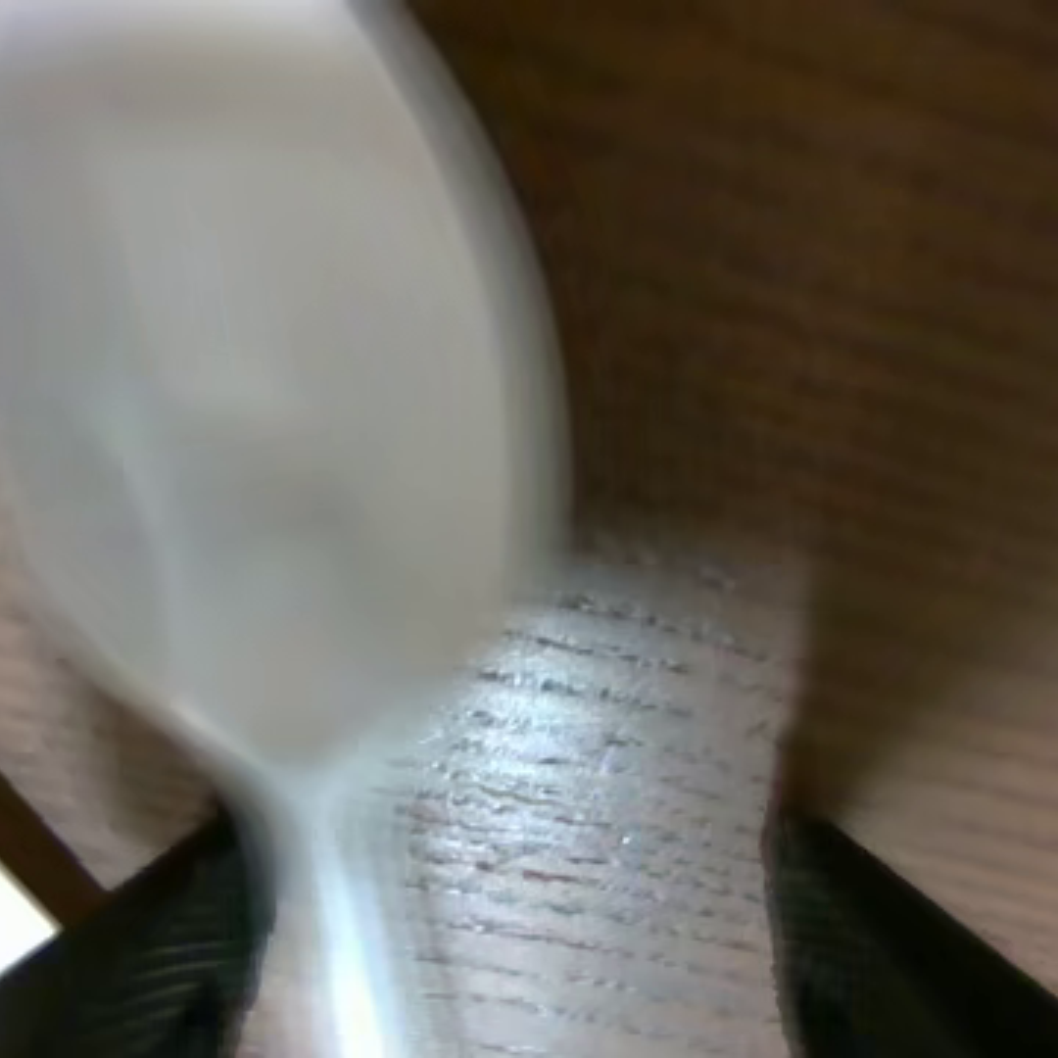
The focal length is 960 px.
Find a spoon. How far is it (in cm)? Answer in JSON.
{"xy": [227, 289], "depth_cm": 6.9}
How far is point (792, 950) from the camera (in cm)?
8.7
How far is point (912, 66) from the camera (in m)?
0.064
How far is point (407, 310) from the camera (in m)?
0.070
